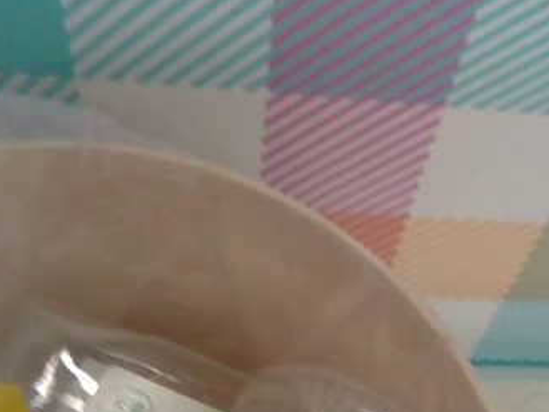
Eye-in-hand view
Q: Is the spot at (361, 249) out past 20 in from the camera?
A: no
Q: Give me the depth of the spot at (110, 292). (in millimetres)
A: 270
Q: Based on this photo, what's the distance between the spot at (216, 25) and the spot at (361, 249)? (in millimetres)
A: 134
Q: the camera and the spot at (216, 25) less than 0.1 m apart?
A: no
